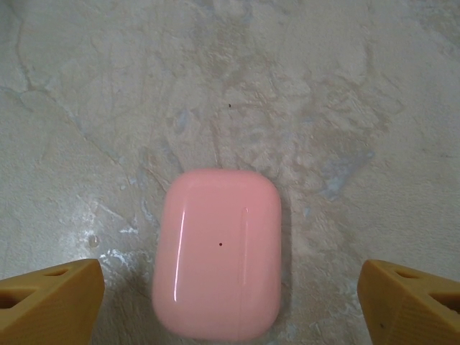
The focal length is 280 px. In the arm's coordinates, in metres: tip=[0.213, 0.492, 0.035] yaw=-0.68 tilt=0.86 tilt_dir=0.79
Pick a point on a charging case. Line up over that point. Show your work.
Charging case: pixel (219, 251)
Where the gripper would land: (230, 272)
Gap right in the picture ≈ -0.004 m
Gap up in the picture ≈ 0.007 m
Picture right, in the arm's axes = (cos(yaw), sin(yaw)) = (cos(-0.68), sin(-0.68)) = (0.778, -0.629)
Picture up, in the arm's axes = (-sin(yaw), cos(yaw)) = (0.629, 0.778)
Move = gap right × picture right + gap up × picture up = -0.004 × (0.778, -0.629) + 0.007 × (0.629, 0.778) = (0.001, 0.008) m
Target = tip + move = (0.213, 0.492) + (0.001, 0.008) = (0.214, 0.500) m
Distance to move = √(0.001² + 0.008²) = 0.008 m
Lined up already (within 0.02 m)? 0.008 < 0.02, so yes
